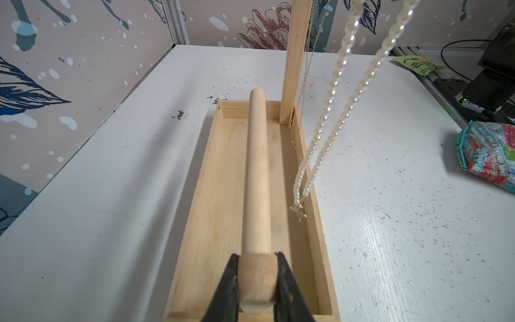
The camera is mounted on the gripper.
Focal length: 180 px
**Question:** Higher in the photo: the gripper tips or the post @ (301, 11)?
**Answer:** the post @ (301, 11)

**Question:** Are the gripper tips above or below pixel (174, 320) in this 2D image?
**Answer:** above

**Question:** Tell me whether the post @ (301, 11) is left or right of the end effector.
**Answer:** right

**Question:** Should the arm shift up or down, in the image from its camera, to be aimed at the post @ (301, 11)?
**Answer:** up

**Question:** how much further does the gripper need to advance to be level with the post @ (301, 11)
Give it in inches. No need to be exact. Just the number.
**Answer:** 8

